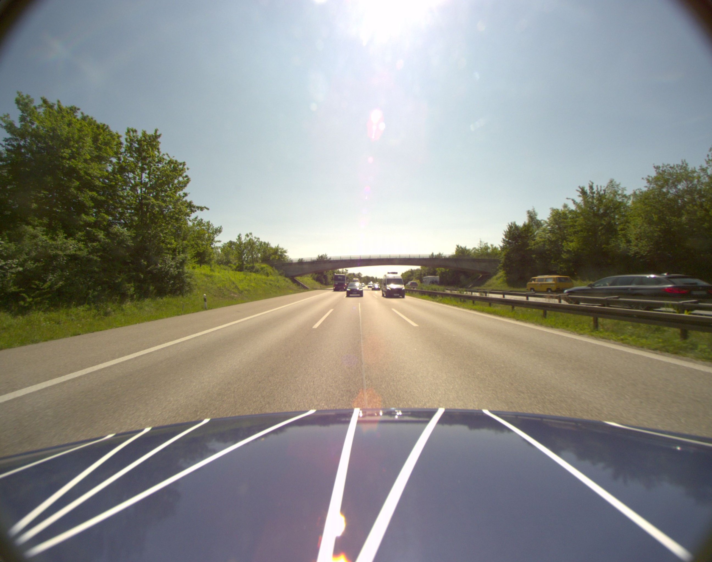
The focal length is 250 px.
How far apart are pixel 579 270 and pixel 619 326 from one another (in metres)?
38.5

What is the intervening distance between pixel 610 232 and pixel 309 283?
64.1m

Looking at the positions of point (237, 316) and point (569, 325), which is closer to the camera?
point (569, 325)

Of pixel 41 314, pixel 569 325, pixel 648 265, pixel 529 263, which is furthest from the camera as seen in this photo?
pixel 529 263

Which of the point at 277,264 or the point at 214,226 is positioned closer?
the point at 214,226

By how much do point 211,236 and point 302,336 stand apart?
50091 millimetres

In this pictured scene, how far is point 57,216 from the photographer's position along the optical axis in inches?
559

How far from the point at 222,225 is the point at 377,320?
55.1 m

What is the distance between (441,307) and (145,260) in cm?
1983

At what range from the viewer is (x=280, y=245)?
253ft

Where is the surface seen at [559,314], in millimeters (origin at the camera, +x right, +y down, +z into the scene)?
(6638, 995, 8196)

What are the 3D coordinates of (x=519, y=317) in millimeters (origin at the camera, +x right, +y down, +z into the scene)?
(6491, 1374, 10047)

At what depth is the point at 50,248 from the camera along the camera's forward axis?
37.5 feet

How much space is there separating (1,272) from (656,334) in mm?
23036

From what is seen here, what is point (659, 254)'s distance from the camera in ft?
90.0

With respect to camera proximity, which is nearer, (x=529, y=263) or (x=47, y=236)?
(x=47, y=236)

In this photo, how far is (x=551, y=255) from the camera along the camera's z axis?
4099 cm

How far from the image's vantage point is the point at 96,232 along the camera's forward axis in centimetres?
1362

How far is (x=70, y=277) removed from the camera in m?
12.2

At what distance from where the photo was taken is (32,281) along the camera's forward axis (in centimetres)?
1090

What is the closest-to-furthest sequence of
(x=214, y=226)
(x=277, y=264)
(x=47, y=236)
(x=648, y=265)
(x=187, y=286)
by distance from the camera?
(x=47, y=236) < (x=187, y=286) < (x=648, y=265) < (x=214, y=226) < (x=277, y=264)

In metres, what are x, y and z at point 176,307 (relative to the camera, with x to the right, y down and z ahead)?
(-12.90, 1.70, 17.84)

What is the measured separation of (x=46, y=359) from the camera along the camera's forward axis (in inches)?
243
